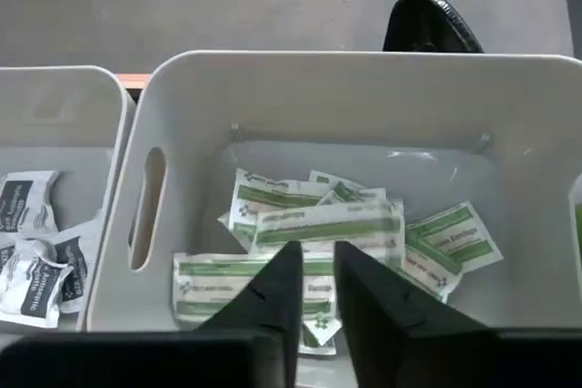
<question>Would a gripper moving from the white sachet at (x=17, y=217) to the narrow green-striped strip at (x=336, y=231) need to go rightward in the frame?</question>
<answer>yes</answer>
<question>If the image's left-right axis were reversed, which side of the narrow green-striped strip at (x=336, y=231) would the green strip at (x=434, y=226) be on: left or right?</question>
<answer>left</answer>
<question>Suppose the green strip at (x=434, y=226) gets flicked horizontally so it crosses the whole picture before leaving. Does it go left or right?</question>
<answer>left</answer>
